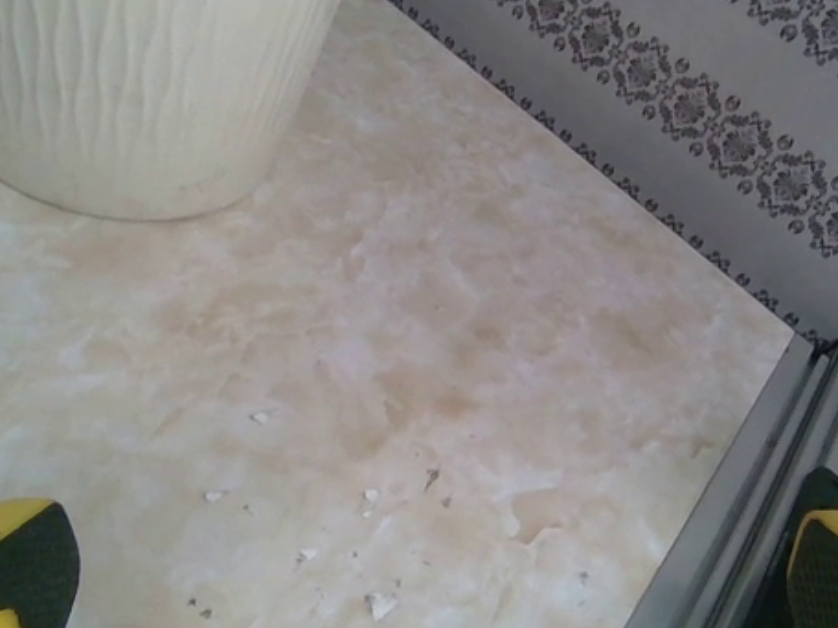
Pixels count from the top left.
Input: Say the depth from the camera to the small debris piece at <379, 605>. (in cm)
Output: approx. 34.7 centimetres
